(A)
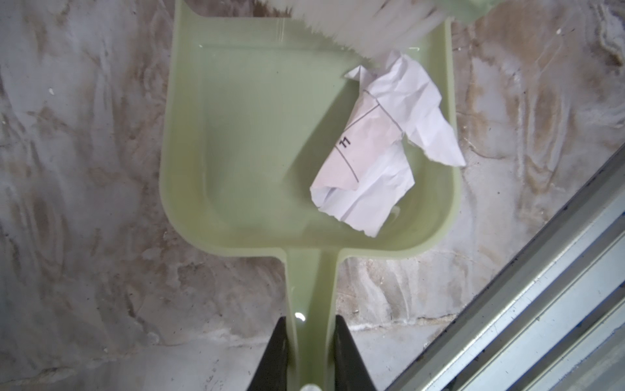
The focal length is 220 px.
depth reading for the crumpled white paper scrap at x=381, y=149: 3.5 in
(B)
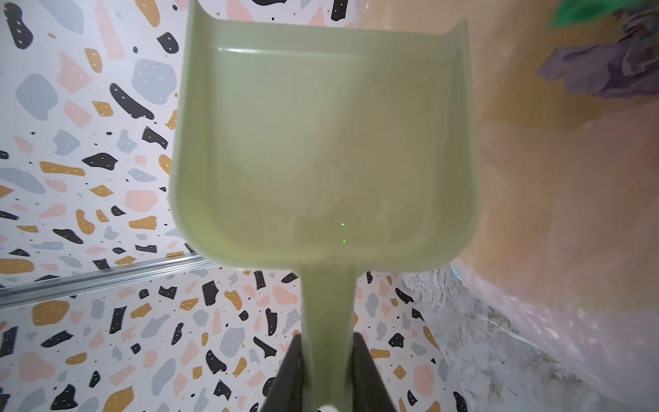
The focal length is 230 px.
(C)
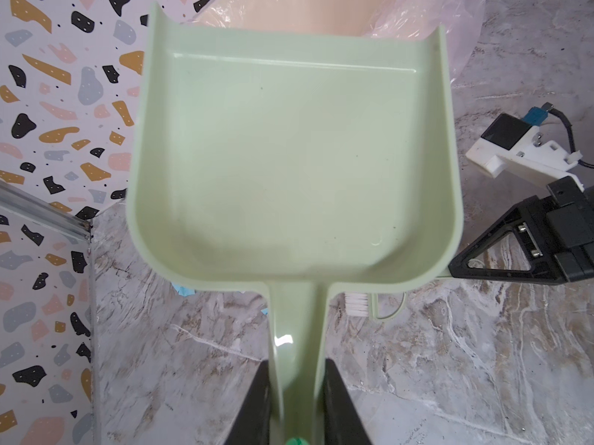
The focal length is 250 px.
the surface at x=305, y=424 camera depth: 2.5 in
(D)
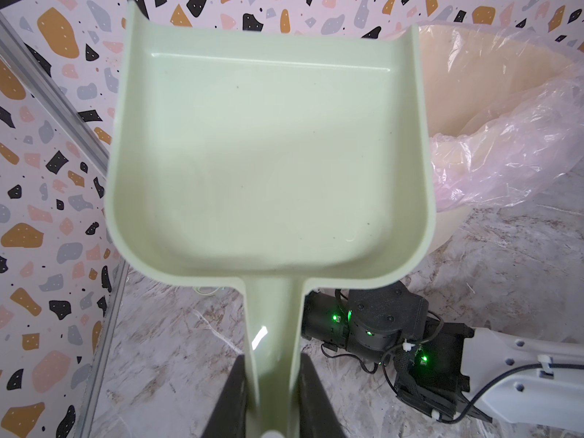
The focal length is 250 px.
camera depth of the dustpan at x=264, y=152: 4.5 in
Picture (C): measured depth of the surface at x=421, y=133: 4.6 in
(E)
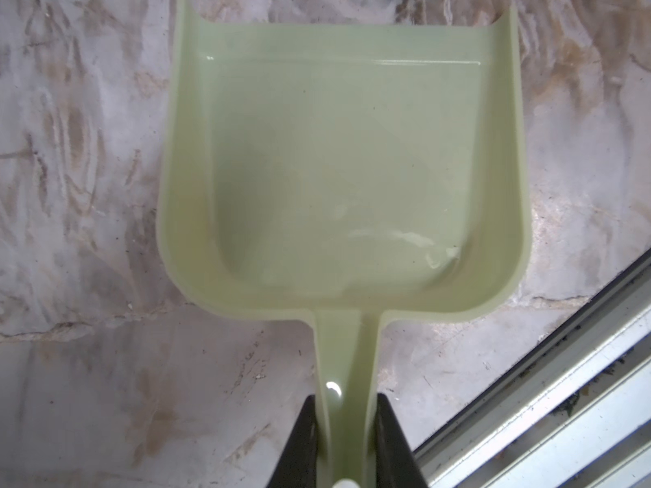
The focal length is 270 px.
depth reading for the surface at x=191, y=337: 6.0 in
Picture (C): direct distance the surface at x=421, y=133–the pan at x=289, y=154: 2.4 in
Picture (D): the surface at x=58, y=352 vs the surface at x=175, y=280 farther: the surface at x=58, y=352
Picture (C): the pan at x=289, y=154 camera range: 4.6 in
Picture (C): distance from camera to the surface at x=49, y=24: 15.2 in
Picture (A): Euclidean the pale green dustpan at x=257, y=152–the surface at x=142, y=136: 3.0 in
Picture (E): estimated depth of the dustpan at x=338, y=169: 4.5 in
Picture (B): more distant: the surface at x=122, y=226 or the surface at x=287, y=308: the surface at x=287, y=308
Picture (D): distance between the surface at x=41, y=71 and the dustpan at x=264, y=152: 23.2 in
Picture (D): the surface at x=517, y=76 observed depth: 12.5 in
